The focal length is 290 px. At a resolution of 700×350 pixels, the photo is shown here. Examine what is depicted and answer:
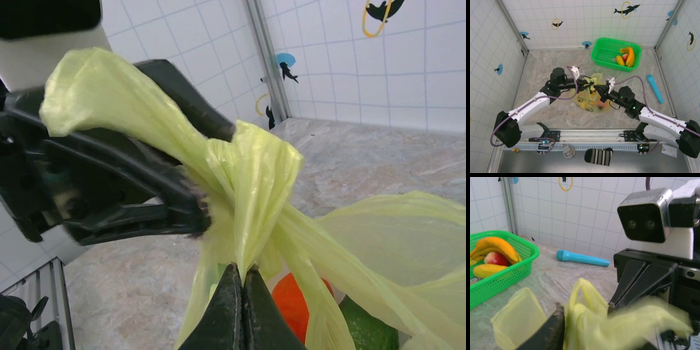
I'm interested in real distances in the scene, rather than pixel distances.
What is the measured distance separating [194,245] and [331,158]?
0.33 meters

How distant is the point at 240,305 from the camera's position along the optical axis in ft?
0.22

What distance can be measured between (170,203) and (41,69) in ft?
0.27

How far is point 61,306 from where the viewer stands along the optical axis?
0.50m

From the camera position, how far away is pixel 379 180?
1.619 ft

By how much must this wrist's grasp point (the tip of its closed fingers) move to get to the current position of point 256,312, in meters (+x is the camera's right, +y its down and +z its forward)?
(0.003, -0.005, -0.033)

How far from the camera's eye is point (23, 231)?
0.12 meters

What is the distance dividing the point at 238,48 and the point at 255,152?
0.77 m

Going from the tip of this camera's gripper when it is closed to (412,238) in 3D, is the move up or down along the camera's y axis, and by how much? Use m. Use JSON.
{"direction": "down", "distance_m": 0.045}

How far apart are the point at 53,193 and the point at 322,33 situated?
708mm

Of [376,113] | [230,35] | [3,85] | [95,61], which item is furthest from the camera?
[230,35]

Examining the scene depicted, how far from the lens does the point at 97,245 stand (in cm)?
63.5

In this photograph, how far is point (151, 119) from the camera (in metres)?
0.10

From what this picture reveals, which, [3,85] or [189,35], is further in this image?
[189,35]

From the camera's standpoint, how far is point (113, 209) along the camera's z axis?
129 millimetres

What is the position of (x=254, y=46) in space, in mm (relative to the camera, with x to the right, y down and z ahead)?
(54, -371, 816)

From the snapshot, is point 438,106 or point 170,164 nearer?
point 170,164

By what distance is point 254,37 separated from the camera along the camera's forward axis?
79.9 cm

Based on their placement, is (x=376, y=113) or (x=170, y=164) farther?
(x=376, y=113)

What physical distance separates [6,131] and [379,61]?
0.67 m

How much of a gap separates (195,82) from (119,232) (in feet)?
2.21

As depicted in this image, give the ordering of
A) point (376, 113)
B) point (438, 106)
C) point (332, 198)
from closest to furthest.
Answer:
point (332, 198), point (438, 106), point (376, 113)

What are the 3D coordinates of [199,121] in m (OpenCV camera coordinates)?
(-0.015, -0.022, 0.118)

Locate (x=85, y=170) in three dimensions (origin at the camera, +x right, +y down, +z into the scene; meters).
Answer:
(-0.065, -0.002, 0.123)

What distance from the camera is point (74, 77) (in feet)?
0.30

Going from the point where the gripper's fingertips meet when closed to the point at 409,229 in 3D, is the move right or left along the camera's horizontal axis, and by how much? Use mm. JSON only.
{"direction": "right", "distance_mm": 227}

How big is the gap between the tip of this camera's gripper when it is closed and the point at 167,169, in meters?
0.04
